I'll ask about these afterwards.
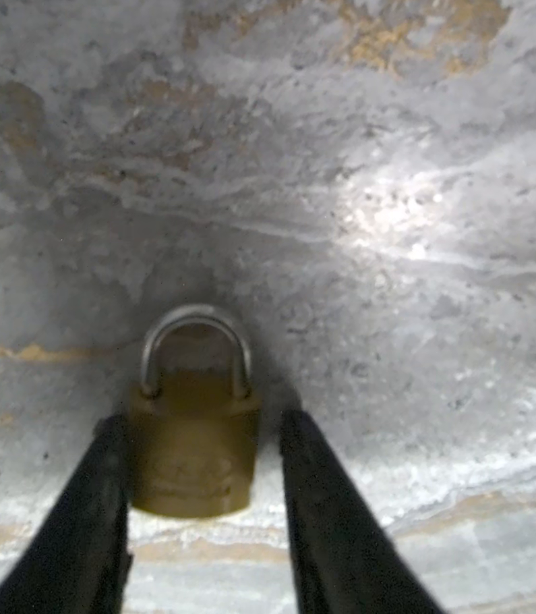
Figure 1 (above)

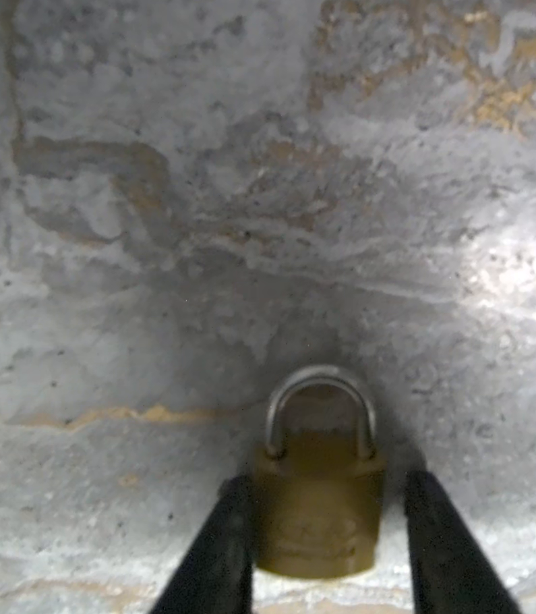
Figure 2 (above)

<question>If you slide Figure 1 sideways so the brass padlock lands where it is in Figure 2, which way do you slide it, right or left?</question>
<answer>right</answer>
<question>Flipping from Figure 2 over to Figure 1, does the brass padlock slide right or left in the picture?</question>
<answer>left</answer>
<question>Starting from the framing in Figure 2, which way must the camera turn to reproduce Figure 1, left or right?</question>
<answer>right</answer>
